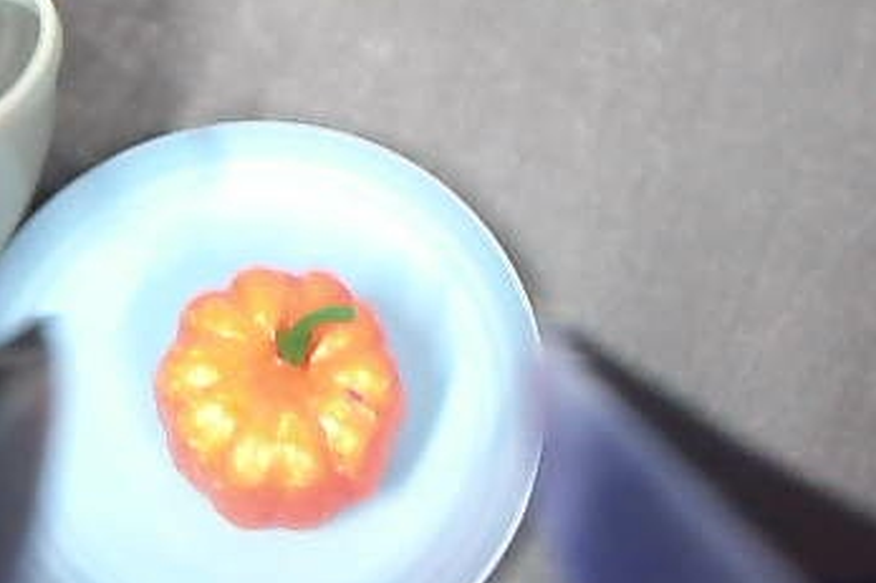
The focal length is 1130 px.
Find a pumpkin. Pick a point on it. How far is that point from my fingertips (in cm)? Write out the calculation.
Where the fingertips would meet: pixel (297, 345), depth: about 13.4 cm
Pumpkin: pixel (281, 397), depth: about 33.9 cm
Ahead = object depth - fingertip depth = 33.9 - 13.4 = 20.5 cm
Right of the fingertips: about -0.5 cm
Down from the fingertips: about 5.5 cm
Straight-line distance = sqrt(ahead^2 + right^2 + down^2) = sqrt(20.5^2 + (-0.5)^2 + 5.5^2) = 21.2 cm
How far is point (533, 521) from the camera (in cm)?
37.0
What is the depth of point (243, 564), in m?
0.367
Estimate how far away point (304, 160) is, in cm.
43.2
